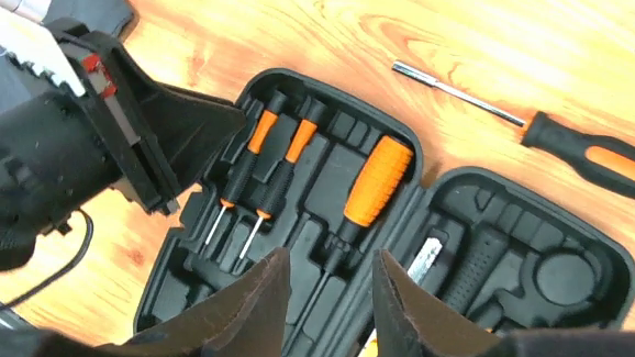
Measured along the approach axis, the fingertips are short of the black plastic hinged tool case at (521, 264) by 7.2 centimetres.
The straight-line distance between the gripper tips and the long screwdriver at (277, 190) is 16.9 centimetres.
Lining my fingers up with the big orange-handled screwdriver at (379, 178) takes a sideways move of 2.7 centimetres right.
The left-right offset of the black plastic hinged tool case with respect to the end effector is 12.2 centimetres right.
